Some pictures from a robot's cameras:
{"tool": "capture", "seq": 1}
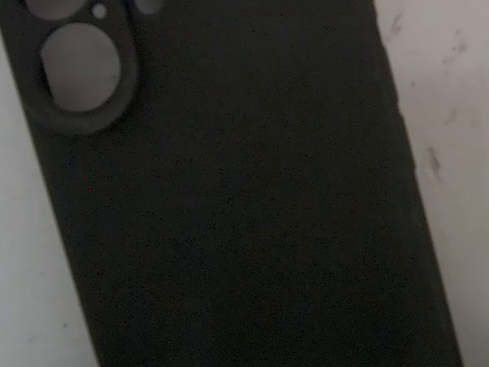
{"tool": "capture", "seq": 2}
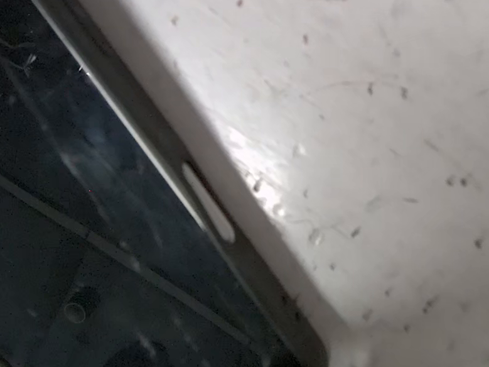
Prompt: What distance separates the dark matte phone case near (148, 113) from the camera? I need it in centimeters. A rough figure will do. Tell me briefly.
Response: I'd say 9 centimetres.

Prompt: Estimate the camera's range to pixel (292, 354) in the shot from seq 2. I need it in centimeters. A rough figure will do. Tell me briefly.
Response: Maybe 9 centimetres.

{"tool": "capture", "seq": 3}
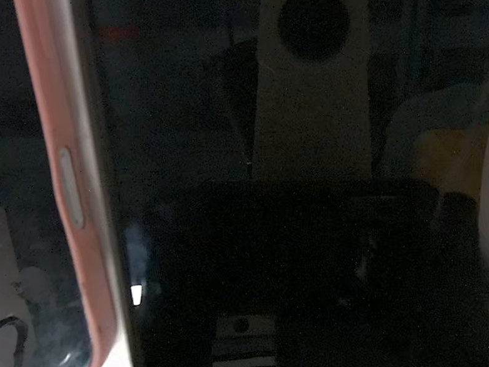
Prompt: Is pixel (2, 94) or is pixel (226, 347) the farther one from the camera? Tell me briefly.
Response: It's pixel (2, 94).

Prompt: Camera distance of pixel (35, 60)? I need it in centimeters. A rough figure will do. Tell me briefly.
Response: Close to 11 centimetres.

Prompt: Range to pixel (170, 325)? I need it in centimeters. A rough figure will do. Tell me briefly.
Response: That's 9 centimetres.

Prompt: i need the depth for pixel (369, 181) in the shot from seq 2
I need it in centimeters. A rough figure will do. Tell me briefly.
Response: Close to 8 centimetres.

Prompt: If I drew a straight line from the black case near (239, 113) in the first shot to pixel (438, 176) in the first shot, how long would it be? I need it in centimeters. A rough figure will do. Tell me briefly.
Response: About 5 centimetres, straight-line.

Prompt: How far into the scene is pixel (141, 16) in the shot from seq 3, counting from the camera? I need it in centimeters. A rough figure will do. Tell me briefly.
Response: About 7 centimetres.

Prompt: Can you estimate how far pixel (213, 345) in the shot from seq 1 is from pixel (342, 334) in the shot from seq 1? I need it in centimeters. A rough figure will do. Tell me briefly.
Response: Estimated: 3 centimetres.

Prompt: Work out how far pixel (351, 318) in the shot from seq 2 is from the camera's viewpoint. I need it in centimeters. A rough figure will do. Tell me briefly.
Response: About 9 centimetres.

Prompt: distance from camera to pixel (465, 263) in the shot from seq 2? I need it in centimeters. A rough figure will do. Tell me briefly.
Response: Depth: 8 centimetres.

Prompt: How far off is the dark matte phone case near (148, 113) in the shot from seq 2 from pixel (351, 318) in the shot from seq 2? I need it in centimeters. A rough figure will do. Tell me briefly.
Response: About 6 centimetres apart.

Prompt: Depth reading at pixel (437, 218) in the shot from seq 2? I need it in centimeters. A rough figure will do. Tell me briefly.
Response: It's 8 centimetres away.

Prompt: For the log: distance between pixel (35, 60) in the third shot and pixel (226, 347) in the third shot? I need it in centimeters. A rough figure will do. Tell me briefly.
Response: Around 8 centimetres.

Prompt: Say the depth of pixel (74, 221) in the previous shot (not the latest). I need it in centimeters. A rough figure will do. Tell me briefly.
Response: Looks like 10 centimetres.

